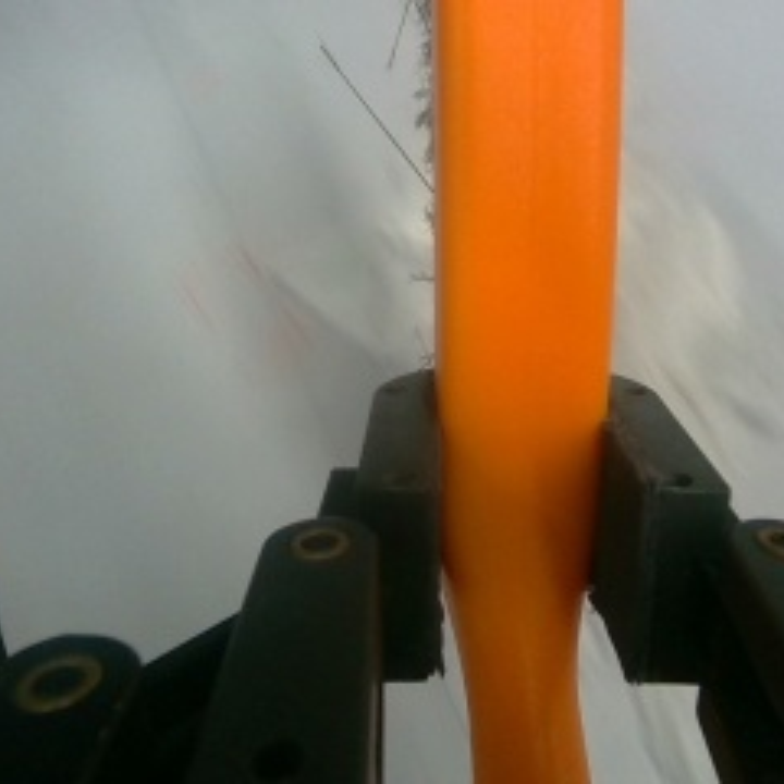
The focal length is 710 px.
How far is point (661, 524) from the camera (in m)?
0.075
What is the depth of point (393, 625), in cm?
7.8
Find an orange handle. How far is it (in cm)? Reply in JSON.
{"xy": [527, 102], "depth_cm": 8.2}
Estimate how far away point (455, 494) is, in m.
0.092
